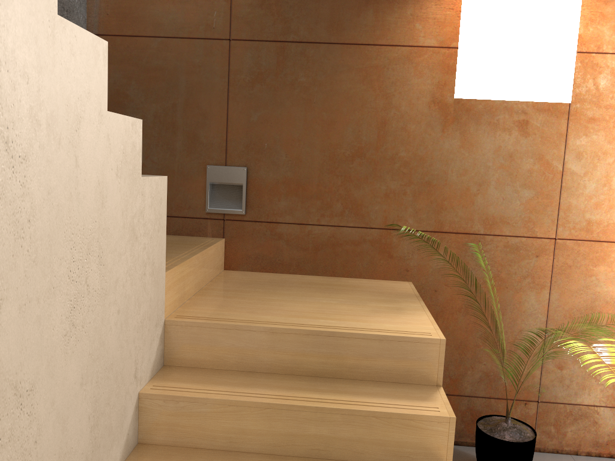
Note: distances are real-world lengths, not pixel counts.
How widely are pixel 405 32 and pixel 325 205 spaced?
1003 millimetres

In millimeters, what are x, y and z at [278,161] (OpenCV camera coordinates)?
(-156, -379, 2910)

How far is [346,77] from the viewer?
112 inches

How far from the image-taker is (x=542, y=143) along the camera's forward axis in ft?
9.21

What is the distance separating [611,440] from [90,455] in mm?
2791

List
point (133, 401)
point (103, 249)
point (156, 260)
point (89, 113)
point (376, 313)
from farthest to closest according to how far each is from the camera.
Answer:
point (376, 313)
point (156, 260)
point (133, 401)
point (103, 249)
point (89, 113)

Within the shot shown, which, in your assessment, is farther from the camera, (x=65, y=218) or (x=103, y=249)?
(x=103, y=249)

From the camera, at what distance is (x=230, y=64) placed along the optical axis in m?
2.87

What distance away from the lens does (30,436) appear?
1.15 metres

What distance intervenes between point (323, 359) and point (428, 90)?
159 cm

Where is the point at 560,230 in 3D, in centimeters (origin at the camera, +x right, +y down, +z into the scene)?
(135, 0, 285)

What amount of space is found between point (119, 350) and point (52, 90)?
800 mm

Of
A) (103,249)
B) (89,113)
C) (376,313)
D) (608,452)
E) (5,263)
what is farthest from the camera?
(608,452)

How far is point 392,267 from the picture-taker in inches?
116

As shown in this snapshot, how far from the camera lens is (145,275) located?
1.78 metres

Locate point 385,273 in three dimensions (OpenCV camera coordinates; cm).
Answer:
(43, 24, 294)

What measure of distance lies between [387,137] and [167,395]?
5.75 feet

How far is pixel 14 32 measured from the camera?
1019 mm

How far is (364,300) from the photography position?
2.46 meters

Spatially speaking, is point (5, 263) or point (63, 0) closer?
point (5, 263)

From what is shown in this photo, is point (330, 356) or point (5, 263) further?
point (330, 356)

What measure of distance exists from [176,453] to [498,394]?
1943mm

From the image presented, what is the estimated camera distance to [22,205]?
1.08m
